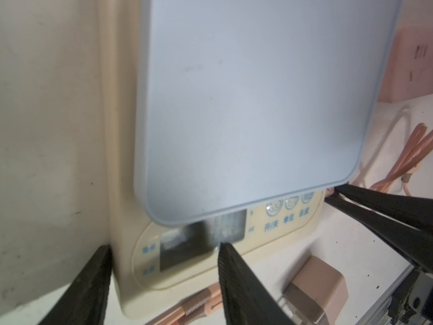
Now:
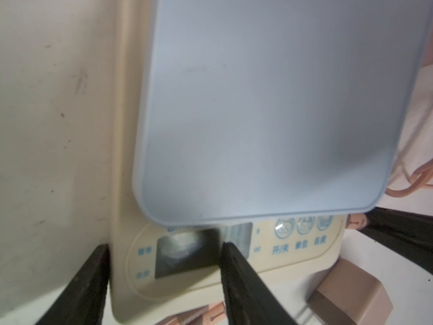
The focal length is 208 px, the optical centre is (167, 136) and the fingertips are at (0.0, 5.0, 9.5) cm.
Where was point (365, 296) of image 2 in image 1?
[331, 287]
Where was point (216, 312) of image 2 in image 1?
[215, 301]
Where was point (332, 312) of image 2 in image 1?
[304, 301]
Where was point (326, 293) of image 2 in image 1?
[300, 285]
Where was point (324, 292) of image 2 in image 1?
[298, 284]
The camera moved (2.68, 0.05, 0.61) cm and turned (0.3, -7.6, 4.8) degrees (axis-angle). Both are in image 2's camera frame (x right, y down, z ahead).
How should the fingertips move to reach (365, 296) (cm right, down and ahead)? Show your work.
In image 1: (331, 287)
Lens distortion: small
With the camera's turn undone = (331, 287) rotated by (-0.3, 7.6, -4.8) degrees = (397, 291)
Parallax in x = 397 - 365 = 32 px
Pixels from centre = 397 - 167 = 230 px
Depth = (focal length · move right - pixels from centre · move ahead) / parallax = (208 · 2.68 - 230 · 0.61) / 32 = (557.44 - 140.3) / 32 = 417.14 / 32 = 13.0 cm
Right of the camera ≈ 12.4 cm
Down from the camera ≈ 9.4 cm
Offset = (right, down, depth) - fingertips = (12.4, 9.4, 13.0) - (0.0, 5.0, 9.5) = (12.4, 4.4, 3.5) cm
Is that point where the fingertips would close? no
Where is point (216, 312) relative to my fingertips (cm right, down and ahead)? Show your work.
In image 1: (215, 301)
Lens distortion: small
With the camera's turn undone = (215, 301) rotated by (-0.3, 7.6, -4.8) degrees = (260, 304)
Parallax in x = 260 - 216 = 44 px
Pixels from centre = 260 - 167 = 93 px
Depth = (focal length · move right - pixels from centre · move ahead) / parallax = (208 · 2.68 - 93 · 0.61) / 44 = (557.44 - 56.73) / 44 = 500.71 / 44 = 11.4 cm
Right of the camera ≈ 2.7 cm
Down from the camera ≈ 9.0 cm
Offset = (right, down, depth) - fingertips = (2.7, 9.0, 11.4) - (0.0, 5.0, 9.5) = (2.7, 4.0, 1.9) cm
Is that point where the fingertips would close? no
